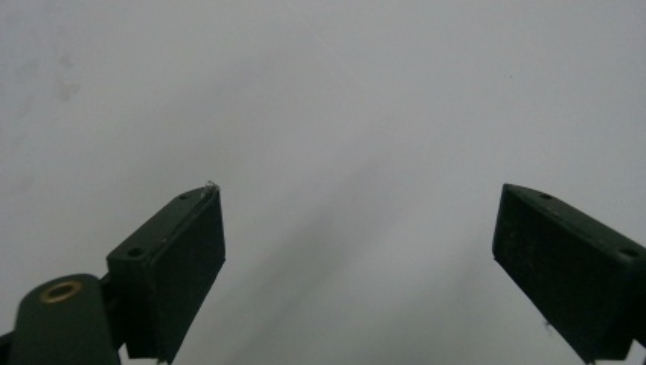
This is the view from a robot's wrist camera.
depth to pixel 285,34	199 mm.
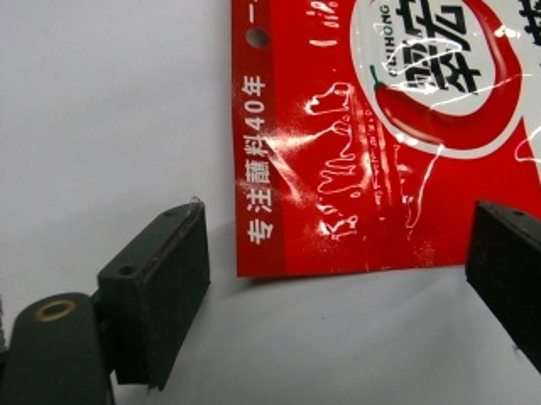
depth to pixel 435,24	135 mm.
